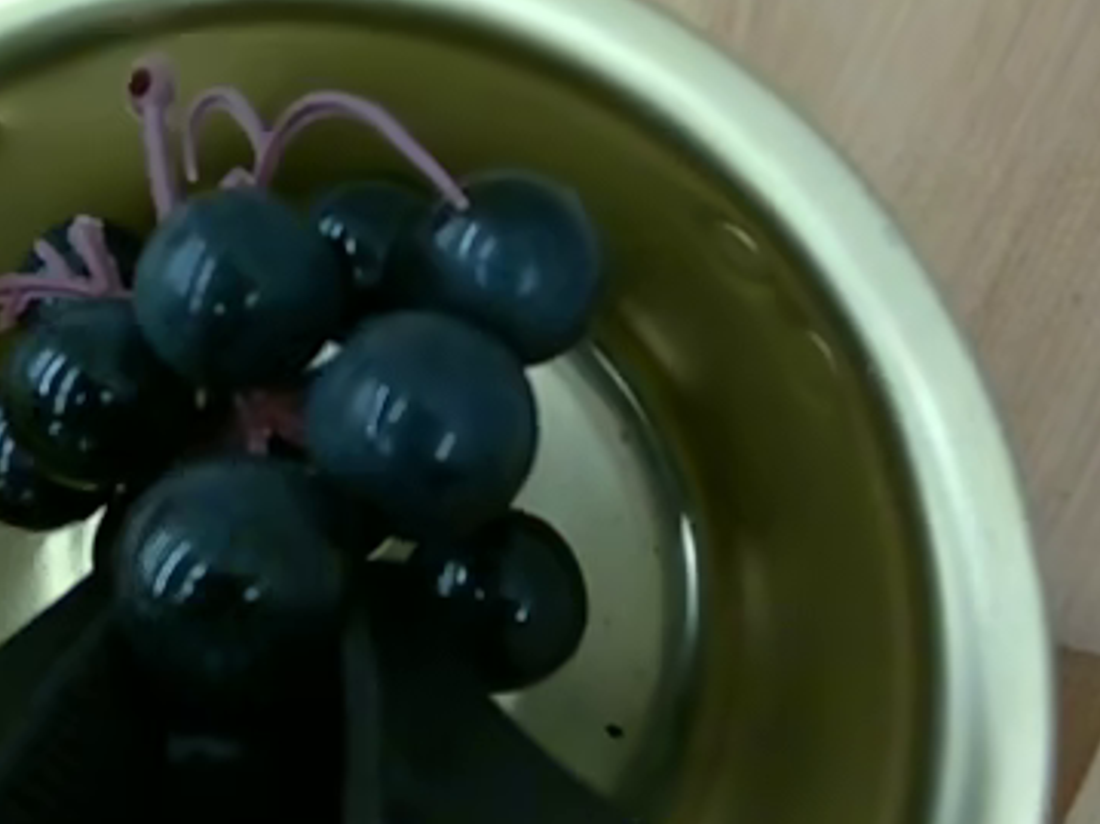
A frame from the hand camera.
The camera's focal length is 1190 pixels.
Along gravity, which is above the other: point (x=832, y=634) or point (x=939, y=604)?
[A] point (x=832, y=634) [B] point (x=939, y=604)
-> B
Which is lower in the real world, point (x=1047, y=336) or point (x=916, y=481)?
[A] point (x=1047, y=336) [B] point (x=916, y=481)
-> A
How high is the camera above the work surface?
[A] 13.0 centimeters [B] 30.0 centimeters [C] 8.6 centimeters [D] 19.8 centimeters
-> D
